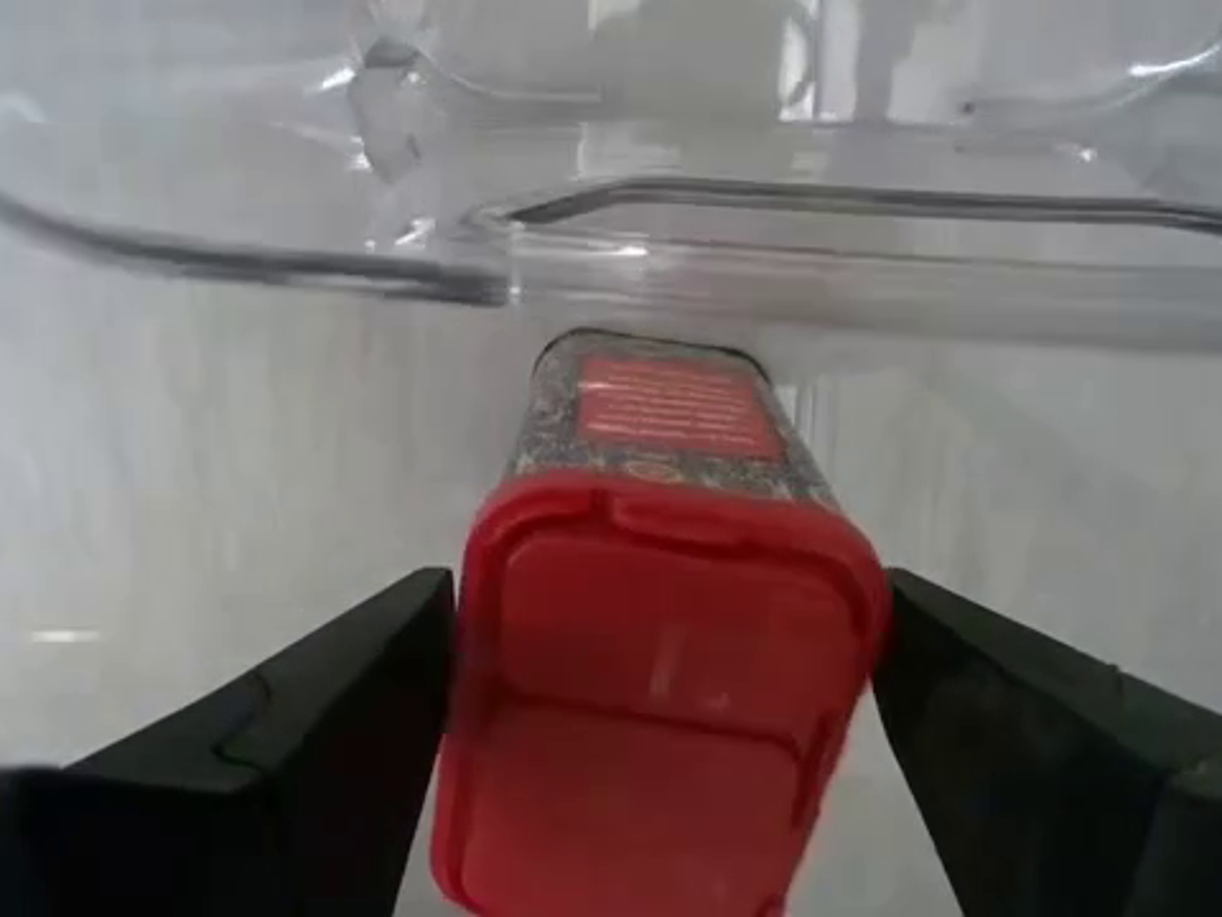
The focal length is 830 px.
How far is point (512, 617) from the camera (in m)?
0.09
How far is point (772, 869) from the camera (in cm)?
10.0
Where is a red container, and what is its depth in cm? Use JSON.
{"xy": [675, 610], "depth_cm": 8.7}
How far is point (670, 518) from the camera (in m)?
0.08
